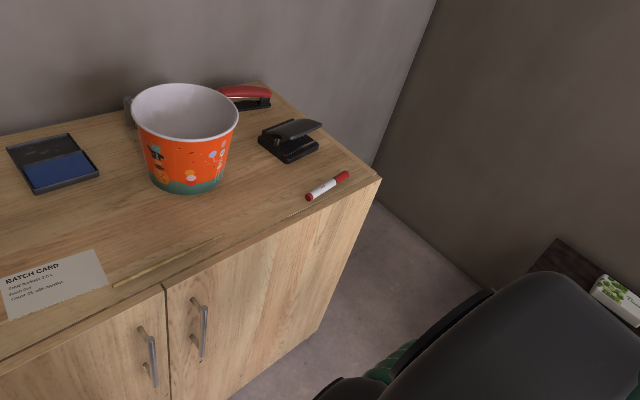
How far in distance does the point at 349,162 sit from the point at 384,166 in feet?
3.55

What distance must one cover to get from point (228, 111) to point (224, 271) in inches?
12.22

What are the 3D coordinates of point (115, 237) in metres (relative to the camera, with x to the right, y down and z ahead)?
(-0.342, 0.063, 0.689)

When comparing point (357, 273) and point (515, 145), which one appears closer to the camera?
point (515, 145)

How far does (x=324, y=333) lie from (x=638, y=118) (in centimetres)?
124.1

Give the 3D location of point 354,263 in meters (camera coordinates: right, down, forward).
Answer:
(0.153, 0.281, 1.821)

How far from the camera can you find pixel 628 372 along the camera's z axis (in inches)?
4.14

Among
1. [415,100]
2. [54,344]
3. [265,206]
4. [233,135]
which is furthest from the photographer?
[415,100]

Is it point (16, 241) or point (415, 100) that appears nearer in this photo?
point (16, 241)

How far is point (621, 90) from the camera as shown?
49.29 inches

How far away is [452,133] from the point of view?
5.610ft

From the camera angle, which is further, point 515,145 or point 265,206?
point 515,145

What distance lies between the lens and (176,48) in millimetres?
941

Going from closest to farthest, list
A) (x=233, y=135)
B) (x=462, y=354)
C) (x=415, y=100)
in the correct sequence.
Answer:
(x=462, y=354), (x=233, y=135), (x=415, y=100)

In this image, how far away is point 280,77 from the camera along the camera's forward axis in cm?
123.7

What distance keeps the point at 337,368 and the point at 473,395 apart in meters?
1.45

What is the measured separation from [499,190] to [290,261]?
1.09 meters

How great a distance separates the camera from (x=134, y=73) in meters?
0.91

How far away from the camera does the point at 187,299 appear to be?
705 mm

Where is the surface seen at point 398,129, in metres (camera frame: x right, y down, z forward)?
(0.362, -0.325, 1.900)

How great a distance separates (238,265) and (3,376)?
0.36 metres

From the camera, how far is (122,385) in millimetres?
736

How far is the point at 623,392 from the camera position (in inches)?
4.02
